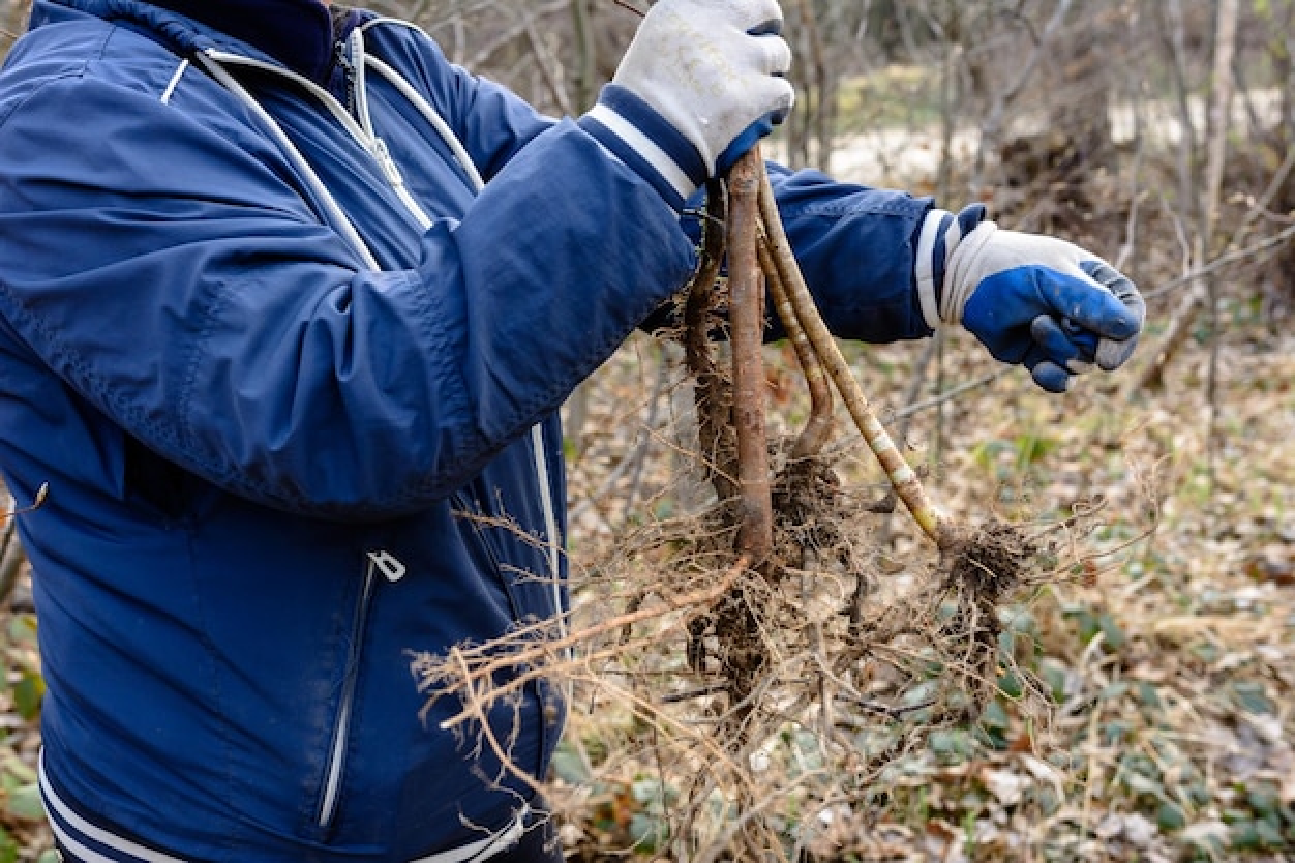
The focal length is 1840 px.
i need the depth for the bare stem at (749, 354)
=> 115.1 cm
Tell me the distance from the camera to the white work glove at (1027, 296).
=> 121.7 cm
What is the depth value of the jacket pocket at (350, 681)?
=> 105.8 cm
Tell me the distance from the camera to the spot at pixel (880, 282).
=> 125.2 cm
Tell me how far it is between the jacket pocket at (350, 681) and the spot at pixel (354, 626).
=> 3.2 cm
Depth of the spot at pixel (354, 626) from the viewer?
=> 105.7 cm
